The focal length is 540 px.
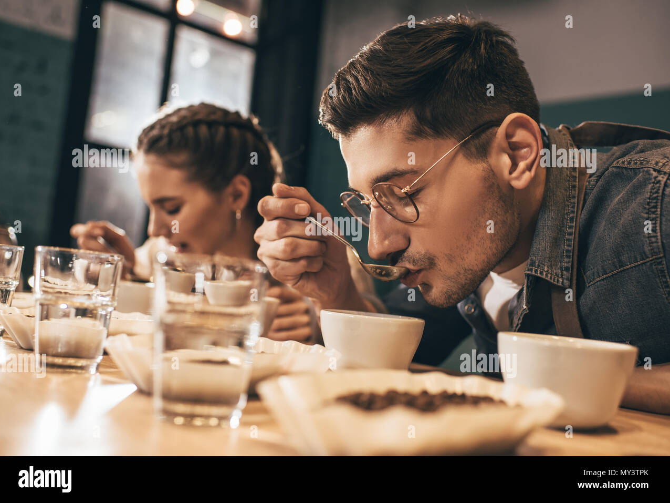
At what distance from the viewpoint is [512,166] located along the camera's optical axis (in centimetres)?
120

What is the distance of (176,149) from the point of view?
2.14 m

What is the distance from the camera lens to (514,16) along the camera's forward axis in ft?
11.8

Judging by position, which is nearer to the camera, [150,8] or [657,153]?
[657,153]

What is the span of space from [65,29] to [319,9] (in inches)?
80.7

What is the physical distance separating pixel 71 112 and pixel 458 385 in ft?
13.2

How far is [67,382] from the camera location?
57 centimetres

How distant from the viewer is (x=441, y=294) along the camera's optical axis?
122 centimetres

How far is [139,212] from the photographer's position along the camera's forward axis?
14.0ft

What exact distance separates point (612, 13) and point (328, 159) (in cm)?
228

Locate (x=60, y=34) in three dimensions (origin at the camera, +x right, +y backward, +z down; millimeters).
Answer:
(-1936, -3811, -1527)

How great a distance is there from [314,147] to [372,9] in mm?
1223

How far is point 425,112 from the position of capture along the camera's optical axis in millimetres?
1172

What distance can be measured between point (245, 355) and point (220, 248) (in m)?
1.88

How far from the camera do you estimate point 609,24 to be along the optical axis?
316 cm

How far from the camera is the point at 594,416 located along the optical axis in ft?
1.80

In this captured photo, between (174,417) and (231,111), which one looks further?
(231,111)

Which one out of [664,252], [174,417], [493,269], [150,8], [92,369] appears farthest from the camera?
[150,8]

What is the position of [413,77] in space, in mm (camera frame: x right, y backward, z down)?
(170, -1171, -378)

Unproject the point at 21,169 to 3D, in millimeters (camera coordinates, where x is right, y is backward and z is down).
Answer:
(-2125, -3656, -555)

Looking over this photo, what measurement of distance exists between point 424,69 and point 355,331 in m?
0.67

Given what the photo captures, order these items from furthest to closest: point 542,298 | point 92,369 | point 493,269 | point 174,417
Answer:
point 493,269 > point 542,298 > point 92,369 > point 174,417

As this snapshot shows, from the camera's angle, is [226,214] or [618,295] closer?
[618,295]
